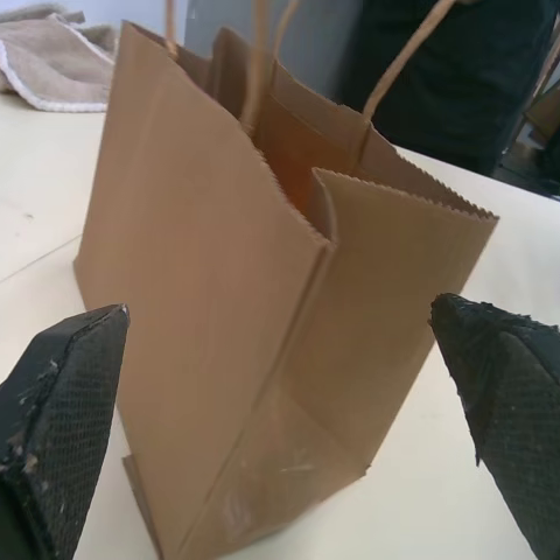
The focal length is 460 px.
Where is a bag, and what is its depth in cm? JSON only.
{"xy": [280, 338], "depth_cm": 11.7}
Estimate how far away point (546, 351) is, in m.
0.069
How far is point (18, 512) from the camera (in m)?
0.058
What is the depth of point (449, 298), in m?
0.099
